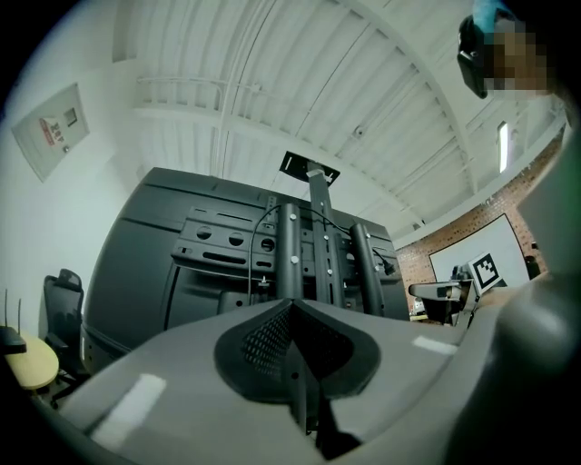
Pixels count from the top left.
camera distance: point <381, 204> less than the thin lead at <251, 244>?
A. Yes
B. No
B

